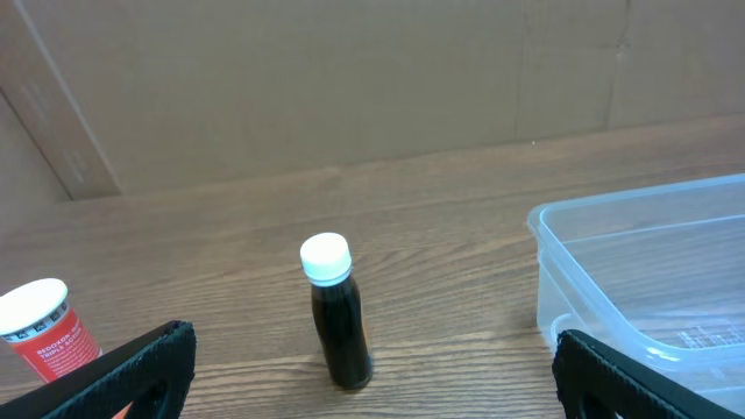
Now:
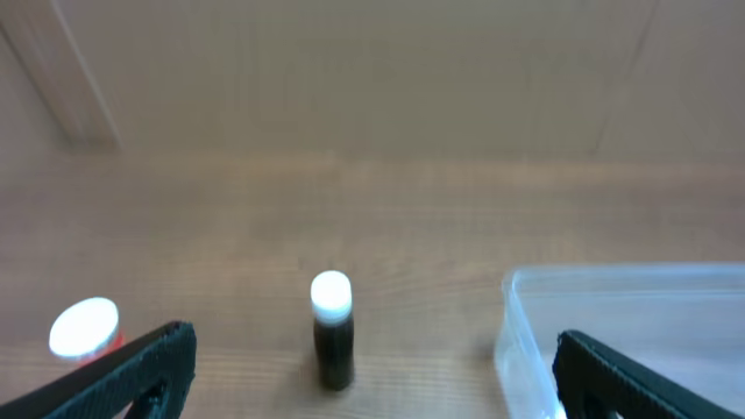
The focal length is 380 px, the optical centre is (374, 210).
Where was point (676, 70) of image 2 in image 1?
[671, 17]
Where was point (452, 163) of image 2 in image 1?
[455, 156]
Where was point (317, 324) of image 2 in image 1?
[313, 293]
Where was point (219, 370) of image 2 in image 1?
[215, 384]
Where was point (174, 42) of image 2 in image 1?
[159, 76]
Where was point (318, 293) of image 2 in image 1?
[309, 255]
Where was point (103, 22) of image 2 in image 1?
[90, 68]
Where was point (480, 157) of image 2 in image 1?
[484, 146]
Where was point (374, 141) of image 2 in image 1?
[371, 146]
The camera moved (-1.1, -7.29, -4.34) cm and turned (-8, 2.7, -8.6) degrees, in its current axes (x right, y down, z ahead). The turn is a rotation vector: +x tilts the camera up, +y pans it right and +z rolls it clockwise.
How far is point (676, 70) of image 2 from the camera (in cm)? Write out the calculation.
Match in image 1: (671, 17)
Lens distortion: small
Without the rotation = (671, 17) rotated by (8, -2.7, 8.6) degrees = (694, 3)
Disparity in y = 3 - 70 = -67 px
Pixels from centre = 3 - 210 = -207 px
Depth = (focal length × move down - pixels from centre × move ahead) / disparity = (380 × (-7.29) - (-207) × (-4.34)) / (-67) = (-2770.2 - 898.38) / (-67) = -3668.58 / (-67) = 54.8 cm
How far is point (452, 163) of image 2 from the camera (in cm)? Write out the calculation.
Match in image 1: (455, 156)
Lens distortion: small
Without the rotation = (455, 156) rotated by (8, -2.7, 8.6) degrees = (450, 113)
Disparity in y = 113 - 163 = -50 px
Pixels from centre = 113 - 210 = -97 px
Depth = (focal length × move down - pixels from centre × move ahead) / disparity = (380 × (-7.29) - (-97) × (-4.34)) / (-50) = (-2770.2 - 420.98) / (-50) = -3191.18 / (-50) = 63.8 cm
